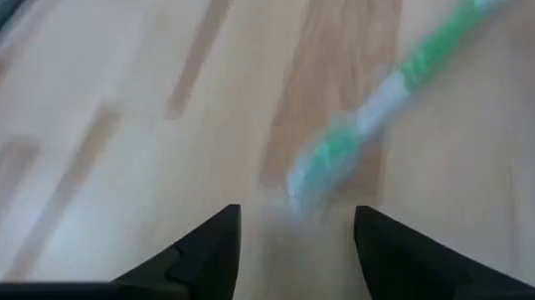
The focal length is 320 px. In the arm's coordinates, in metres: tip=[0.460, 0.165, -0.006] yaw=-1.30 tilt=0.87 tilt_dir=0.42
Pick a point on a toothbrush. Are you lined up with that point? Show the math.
Toothbrush: at (323, 166)
Spot straight below the gripper: (299, 222)
Gap right in the image ≈ 0.010 m
Gap up in the image ≈ 0.021 m
Image right, in the arm's axes = (cos(yaw), sin(yaw)) = (cos(-1.30), sin(-1.30)) = (0.267, -0.964)
Image up, in the arm's axes = (-sin(yaw), cos(yaw)) = (0.964, 0.267)
Move = gap right × image right + gap up × image up = 0.010 × (0.267, -0.964) + 0.021 × (0.964, 0.267) = (0.023, -0.004) m
Goal = tip + move = (0.460, 0.165) + (0.023, -0.004) = (0.483, 0.161) m
Distance to move = √(0.023² + (-0.004)²) = 0.023 m
Lined up (within 0.02 m)? 0.023 ≥ 0.02, so no
